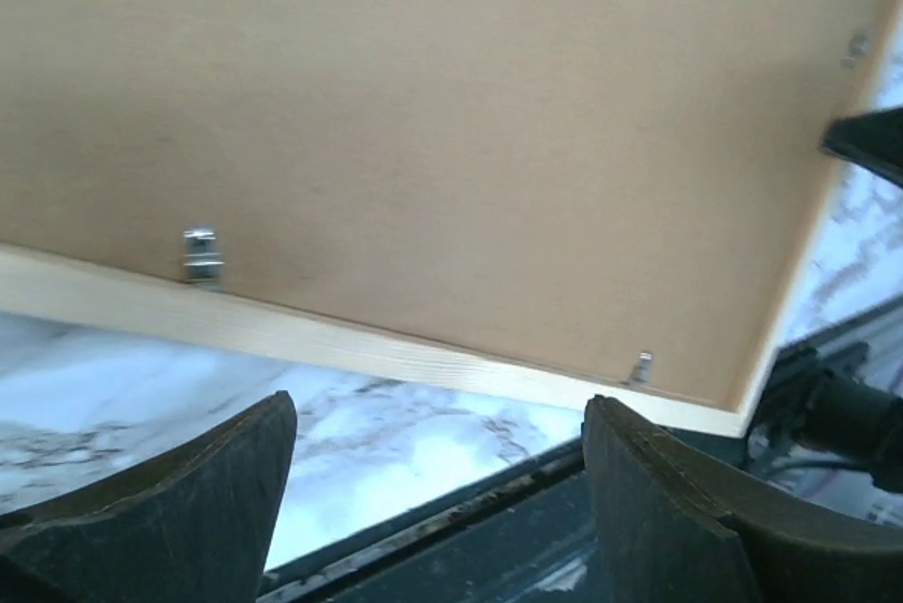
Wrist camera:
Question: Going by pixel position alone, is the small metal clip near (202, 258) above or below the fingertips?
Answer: Above.

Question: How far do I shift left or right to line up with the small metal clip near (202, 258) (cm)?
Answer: 8cm to the left.

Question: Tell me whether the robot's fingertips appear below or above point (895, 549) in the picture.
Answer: Above.

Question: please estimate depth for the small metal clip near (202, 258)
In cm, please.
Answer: 19cm.

